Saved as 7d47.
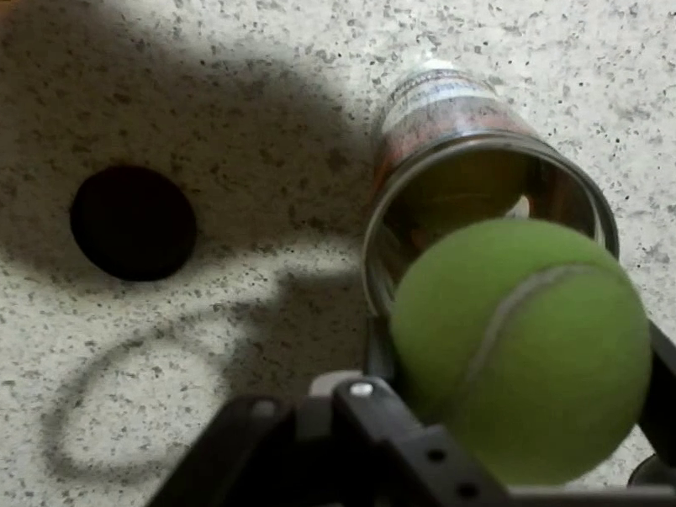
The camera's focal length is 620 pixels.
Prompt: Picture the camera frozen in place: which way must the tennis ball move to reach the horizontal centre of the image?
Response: left

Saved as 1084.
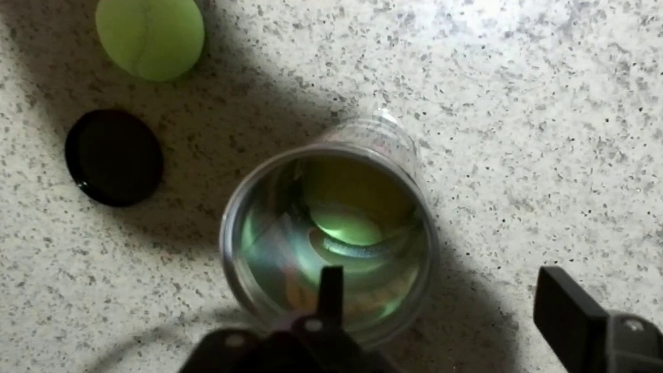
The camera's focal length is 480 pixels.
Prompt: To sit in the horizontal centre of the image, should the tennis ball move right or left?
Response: right

